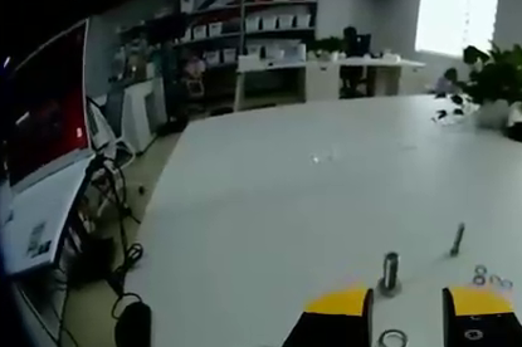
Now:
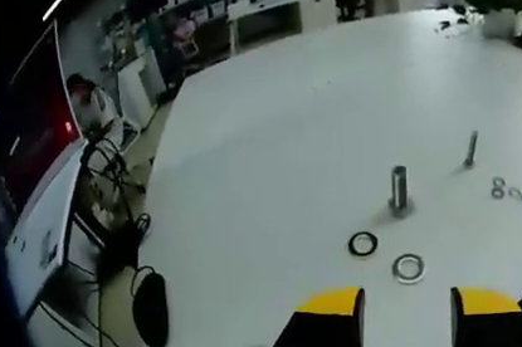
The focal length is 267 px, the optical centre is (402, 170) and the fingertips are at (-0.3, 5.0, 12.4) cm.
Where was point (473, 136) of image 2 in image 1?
[460, 227]
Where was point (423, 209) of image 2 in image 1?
[409, 290]
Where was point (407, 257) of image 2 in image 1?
[392, 332]
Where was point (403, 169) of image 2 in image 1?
[395, 255]
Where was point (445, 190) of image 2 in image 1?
[431, 275]
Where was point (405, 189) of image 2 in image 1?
[395, 272]
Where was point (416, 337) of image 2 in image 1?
out of view
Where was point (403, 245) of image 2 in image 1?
[389, 321]
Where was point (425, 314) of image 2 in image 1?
out of view
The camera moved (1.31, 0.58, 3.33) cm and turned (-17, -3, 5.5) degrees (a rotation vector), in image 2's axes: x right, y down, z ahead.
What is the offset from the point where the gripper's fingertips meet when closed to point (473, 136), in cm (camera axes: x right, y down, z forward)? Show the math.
Same point in image 1: (460, 227)
Lens distortion: small
With the camera's turn undone = (460, 227) rotated by (17, 3, -5.5) degrees = (475, 141)
Parallax in y = 141 − 136 = 5 px, too small to triangulate
Estimated depth ≈ 35.4 cm
Right of the camera ≈ 9.6 cm
Down from the camera ≈ -4.7 cm
Offset = (right, down, depth) − fingertips = (9.6, -4.7, 35.4) − (-0.3, 5.0, 12.4) = (9.9, -9.7, 23.0) cm
Would the fingertips close on that exact spot? no
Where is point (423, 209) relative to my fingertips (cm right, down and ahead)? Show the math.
Same point in image 1: (409, 290)
Lens distortion: small
With the camera's turn undone = (409, 290) rotated by (17, 3, -5.5) degrees = (429, 202)
Parallax in y = 202 − 209 = -7 px, too small to triangulate
Estimated depth ≈ 33.9 cm
Right of the camera = (x − centre x) × depth / focal length = (423 − 402) × 33.9 / 267 = 2.7 cm
Down from the camera = (y − centre y) × depth / focal length = (209 − 170) × 33.9 / 267 = 5.0 cm
Offset = (right, down, depth) − fingertips = (2.7, 5.0, 33.9) − (-0.3, 5.0, 12.4) = (3.0, 0.0, 21.5) cm
Would the fingertips close on that exact spot? no
